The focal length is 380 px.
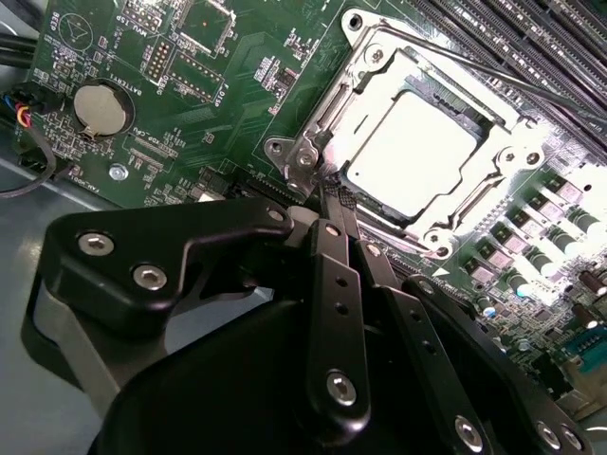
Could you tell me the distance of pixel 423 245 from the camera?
6.93 inches

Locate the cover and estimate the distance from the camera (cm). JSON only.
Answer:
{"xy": [493, 162], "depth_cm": 15.6}

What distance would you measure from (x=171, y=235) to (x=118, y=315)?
22mm

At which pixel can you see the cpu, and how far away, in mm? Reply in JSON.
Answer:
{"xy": [410, 156], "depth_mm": 151}

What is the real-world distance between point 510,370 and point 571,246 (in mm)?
110

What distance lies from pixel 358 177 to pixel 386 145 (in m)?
0.017

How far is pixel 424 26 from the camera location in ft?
0.439

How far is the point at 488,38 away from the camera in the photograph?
0.442 feet

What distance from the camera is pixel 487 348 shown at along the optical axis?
0.097 meters

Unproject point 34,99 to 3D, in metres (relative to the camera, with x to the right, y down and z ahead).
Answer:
(-0.098, -0.047, 0.136)

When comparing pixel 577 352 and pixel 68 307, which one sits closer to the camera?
pixel 68 307

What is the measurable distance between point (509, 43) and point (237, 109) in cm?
10.5

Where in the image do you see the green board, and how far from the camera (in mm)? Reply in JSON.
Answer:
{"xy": [190, 95], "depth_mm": 148}

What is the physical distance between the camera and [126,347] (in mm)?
68

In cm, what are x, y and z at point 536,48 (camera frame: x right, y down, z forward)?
(8.6, -6.5, 13.6)

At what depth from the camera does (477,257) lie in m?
0.182

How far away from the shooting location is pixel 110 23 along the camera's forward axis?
136 millimetres

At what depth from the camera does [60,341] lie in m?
0.072

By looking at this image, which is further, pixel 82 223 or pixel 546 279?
pixel 546 279

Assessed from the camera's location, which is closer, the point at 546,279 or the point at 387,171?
the point at 387,171
